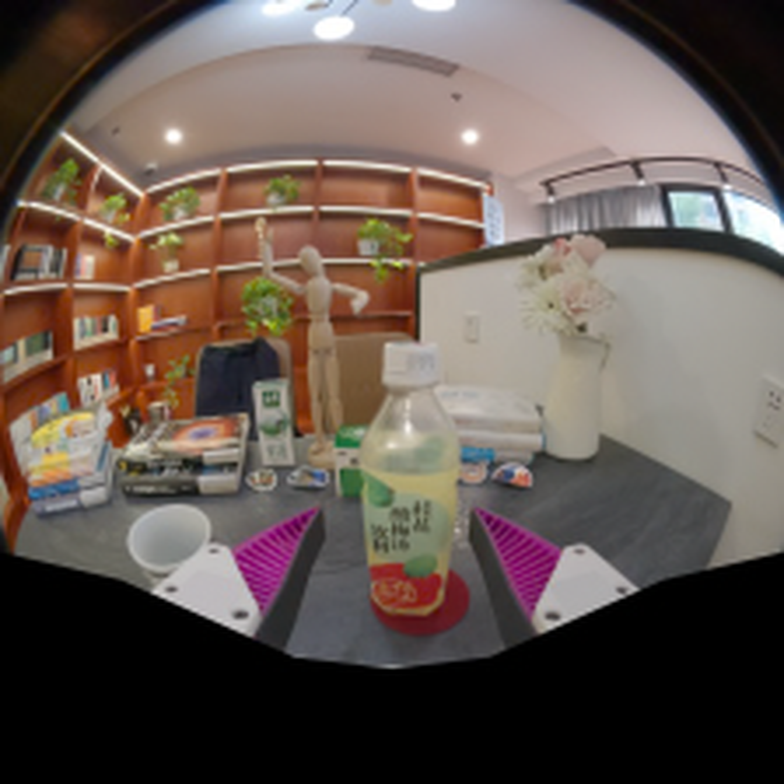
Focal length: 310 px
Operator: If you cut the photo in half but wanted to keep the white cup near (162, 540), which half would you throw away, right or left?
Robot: right
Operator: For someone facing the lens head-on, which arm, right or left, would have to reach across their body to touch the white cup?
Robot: left
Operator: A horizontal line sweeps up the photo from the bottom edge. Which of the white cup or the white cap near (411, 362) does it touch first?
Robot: the white cup
